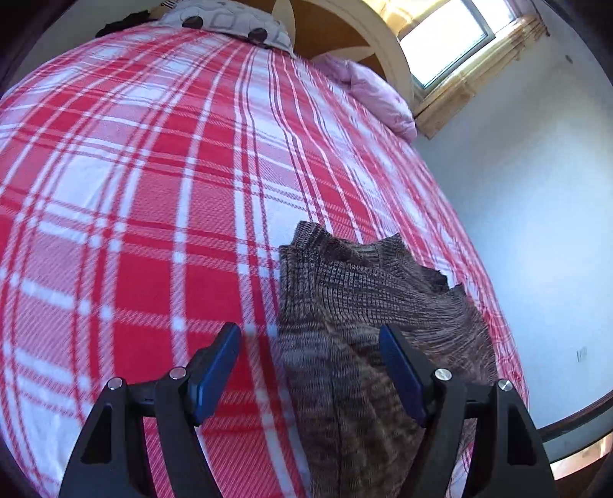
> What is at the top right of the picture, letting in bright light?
It is a window.
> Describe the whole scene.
A bed with a red and white plaid cover fills most of the view, with a dark greyish-brown knitted garment lying on it and pillows near a curved headboard. A pale wall and a window with yellowish curtains are in the background. Two black gripper fingers with blue pads reach in from the bottom.
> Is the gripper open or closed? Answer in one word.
Open
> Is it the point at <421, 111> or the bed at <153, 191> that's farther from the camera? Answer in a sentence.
Seen from the camera, of the point at <421, 111> and the bed at <153, 191> the further one is the point at <421, 111>.
